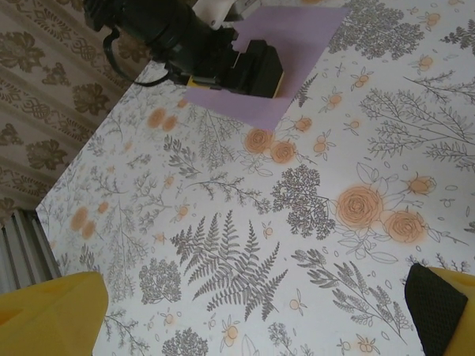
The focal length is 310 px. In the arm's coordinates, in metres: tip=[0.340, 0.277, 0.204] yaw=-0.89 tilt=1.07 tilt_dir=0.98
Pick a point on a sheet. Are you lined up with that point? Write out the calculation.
Sheet: pixel (296, 32)
Where the gripper would land if lowered vertically: (375, 324)
Offset right in the image ≈ -0.026 m
Offset up in the image ≈ 0.361 m
Image right, in the arm's axes = (cos(yaw), sin(yaw)) = (cos(-0.89), sin(-0.89)) = (0.629, -0.777)
Image up, in the arm's axes = (-sin(yaw), cos(yaw)) = (0.777, 0.629)
Move = offset right * image right + offset up * image up = -0.026 * (0.629, -0.777) + 0.361 * (0.777, 0.629) = (0.264, 0.247) m
Target = tip + move = (0.340, 0.277) + (0.264, 0.247) = (0.604, 0.524) m
Distance to move = sqrt(0.264^2 + 0.247^2) = 0.362 m
Lined up (within 0.02 m)? 0.362 >= 0.02, so no
